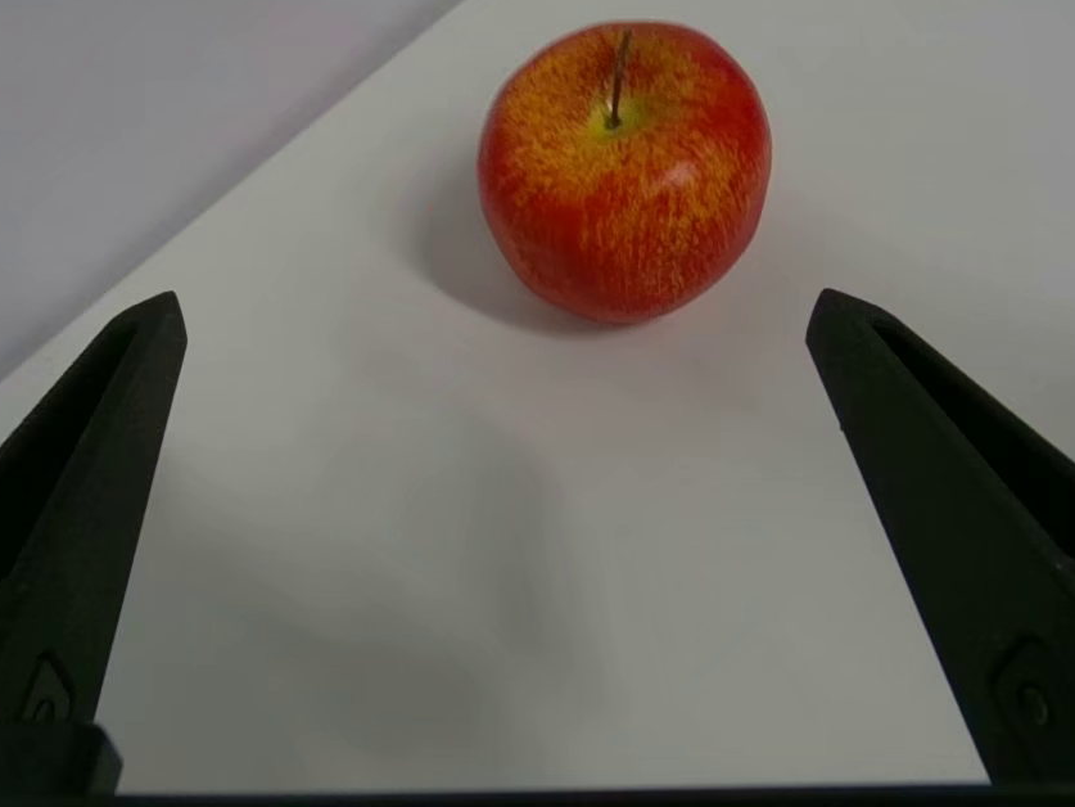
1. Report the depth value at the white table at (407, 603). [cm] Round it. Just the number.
22
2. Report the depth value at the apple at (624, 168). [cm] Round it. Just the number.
20
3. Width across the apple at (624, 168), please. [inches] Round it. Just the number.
3
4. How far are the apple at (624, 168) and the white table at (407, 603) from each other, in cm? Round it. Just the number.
13
